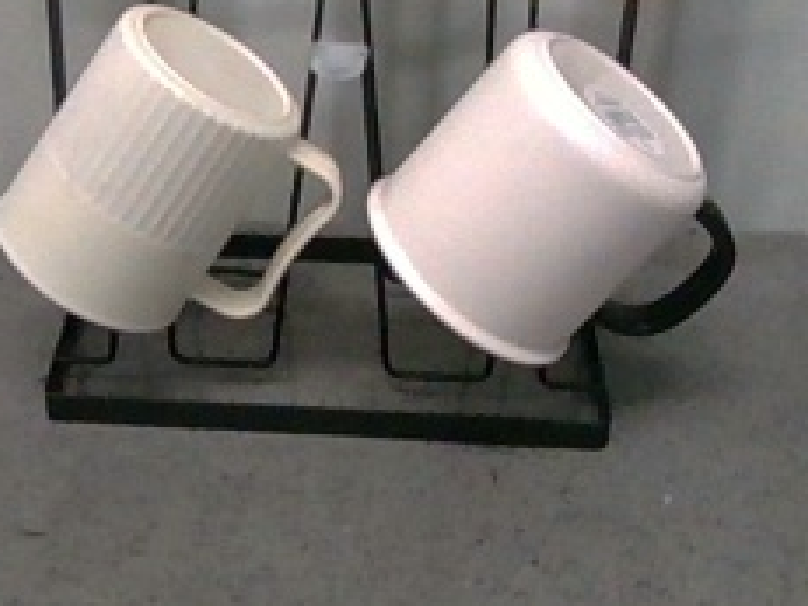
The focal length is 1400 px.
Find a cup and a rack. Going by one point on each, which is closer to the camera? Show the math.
Cup: at (173, 127), depth: about 47.6 cm
Rack: at (344, 355), depth: about 60.1 cm
Comparison: 47.6 < 60.1
Closer to the camera: cup
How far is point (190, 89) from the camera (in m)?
0.47
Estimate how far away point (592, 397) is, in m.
0.57
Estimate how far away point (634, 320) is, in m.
0.53
